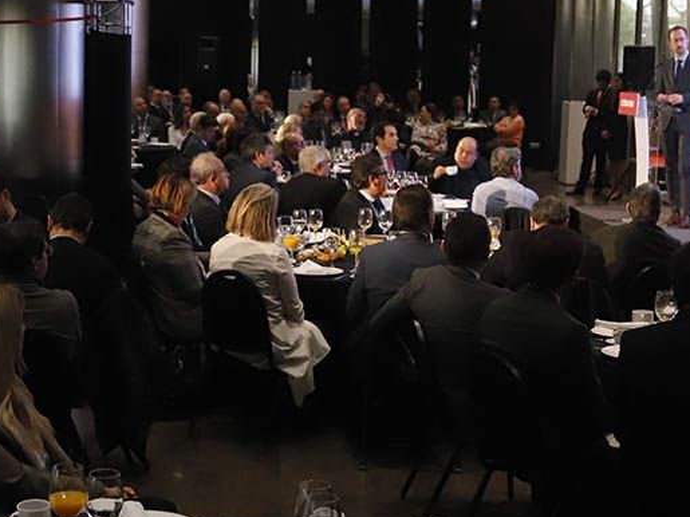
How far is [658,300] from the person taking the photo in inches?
247

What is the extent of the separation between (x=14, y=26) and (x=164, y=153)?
4.53m

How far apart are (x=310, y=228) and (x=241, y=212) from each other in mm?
1692

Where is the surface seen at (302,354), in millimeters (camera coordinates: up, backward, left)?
(-493, -6763, 223)

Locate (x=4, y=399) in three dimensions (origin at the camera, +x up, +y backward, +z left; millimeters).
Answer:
(-413, -3793, 994)

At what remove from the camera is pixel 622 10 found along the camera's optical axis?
22.6 meters

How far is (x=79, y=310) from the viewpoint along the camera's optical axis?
576 centimetres

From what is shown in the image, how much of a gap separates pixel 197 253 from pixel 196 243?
485 mm

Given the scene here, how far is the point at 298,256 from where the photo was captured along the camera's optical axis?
7.87 meters

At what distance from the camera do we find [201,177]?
849 cm

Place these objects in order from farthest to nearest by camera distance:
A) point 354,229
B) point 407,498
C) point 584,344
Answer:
1. point 354,229
2. point 407,498
3. point 584,344

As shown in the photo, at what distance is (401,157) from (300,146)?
7.80 ft

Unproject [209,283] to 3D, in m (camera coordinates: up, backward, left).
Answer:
(-0.12, -6.60, 0.69)

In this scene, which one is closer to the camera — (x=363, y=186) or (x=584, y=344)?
(x=584, y=344)

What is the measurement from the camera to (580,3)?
25184 millimetres

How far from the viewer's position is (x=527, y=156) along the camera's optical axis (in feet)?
81.8

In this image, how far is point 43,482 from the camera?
12.1ft

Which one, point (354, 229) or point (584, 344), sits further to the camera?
point (354, 229)

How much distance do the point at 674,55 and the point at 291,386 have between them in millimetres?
9229

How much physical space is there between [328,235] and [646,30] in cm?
1436

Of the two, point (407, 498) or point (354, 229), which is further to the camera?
point (354, 229)

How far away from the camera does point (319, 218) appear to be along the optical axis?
8.69 meters

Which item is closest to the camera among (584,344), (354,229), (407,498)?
(584,344)
